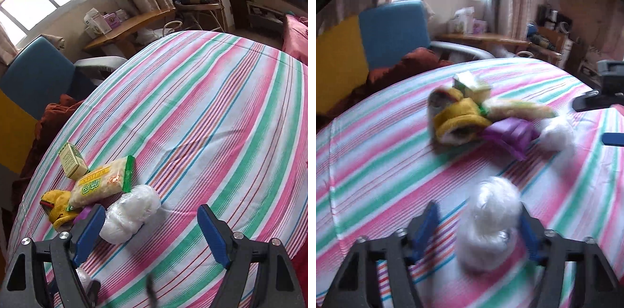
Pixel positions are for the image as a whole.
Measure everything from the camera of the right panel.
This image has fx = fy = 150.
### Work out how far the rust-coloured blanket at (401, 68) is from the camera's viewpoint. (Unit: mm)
323mm

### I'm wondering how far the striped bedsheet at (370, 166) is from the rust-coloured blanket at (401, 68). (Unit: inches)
12in

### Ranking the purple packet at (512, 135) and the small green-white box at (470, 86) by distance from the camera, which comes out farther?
The small green-white box

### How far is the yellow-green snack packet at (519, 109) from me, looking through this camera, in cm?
17cm

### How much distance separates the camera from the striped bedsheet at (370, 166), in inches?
6in

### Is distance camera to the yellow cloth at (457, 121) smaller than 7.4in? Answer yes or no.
Yes

